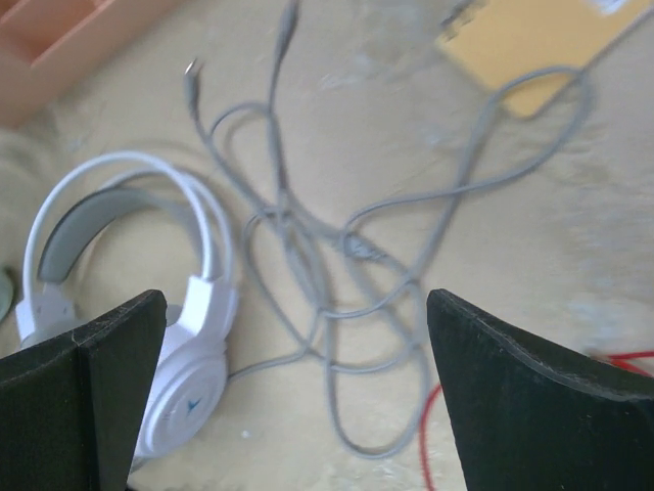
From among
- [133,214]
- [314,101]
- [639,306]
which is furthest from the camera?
[133,214]

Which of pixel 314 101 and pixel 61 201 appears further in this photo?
pixel 61 201

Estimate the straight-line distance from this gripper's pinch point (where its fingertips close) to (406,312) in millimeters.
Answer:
178

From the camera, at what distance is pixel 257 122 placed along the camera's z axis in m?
0.34

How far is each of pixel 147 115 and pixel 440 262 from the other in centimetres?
26.8

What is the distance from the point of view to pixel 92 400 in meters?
0.09

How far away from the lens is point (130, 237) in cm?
37.2

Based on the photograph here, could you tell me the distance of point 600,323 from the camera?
11.13 inches

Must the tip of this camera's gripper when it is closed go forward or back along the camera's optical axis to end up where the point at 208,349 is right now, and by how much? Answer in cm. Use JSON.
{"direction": "forward", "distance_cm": 14.8}

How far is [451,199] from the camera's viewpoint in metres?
0.31

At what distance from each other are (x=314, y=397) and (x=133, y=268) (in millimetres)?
187

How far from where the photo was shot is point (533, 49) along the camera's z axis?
0.944 feet

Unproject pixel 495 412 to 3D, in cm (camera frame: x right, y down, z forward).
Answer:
(3.8, 3.8, 10.1)

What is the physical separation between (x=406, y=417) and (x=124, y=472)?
23.4 cm

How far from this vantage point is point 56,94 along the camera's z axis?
15.45 inches

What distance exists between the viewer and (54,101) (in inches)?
15.61

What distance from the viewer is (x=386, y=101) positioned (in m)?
0.32

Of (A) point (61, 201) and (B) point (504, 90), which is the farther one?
(A) point (61, 201)

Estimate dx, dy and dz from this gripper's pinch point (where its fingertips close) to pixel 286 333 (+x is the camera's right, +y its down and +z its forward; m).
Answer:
(-0.020, 0.049, 0.185)

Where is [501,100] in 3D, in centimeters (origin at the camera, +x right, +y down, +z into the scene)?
(11.2, -9.4, 29.5)

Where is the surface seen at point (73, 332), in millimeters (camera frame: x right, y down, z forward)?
(-60, 21, 101)

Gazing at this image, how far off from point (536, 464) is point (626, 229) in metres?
0.25

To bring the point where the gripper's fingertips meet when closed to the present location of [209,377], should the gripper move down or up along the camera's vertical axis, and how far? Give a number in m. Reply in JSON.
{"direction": "down", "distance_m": 0.074}

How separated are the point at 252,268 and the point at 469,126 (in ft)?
0.61

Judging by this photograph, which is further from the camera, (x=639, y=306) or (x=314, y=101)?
(x=314, y=101)

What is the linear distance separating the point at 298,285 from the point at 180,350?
0.323 feet

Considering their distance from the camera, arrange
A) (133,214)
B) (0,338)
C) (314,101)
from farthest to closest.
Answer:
(0,338)
(133,214)
(314,101)
